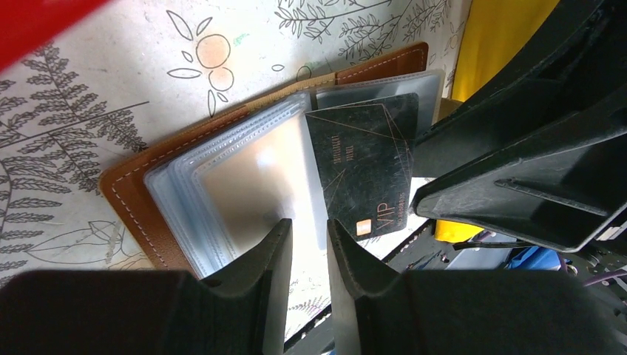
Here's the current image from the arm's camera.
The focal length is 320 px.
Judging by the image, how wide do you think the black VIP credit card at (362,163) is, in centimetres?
Roughly 4.6 cm.
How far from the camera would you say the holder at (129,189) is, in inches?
Roughly 4.0 in.
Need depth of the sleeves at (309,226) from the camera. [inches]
Roughly 6.6 in.
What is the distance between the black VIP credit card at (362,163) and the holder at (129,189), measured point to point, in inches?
Roughly 3.8 in.
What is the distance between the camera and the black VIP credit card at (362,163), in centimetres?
Roughly 15.2 cm.
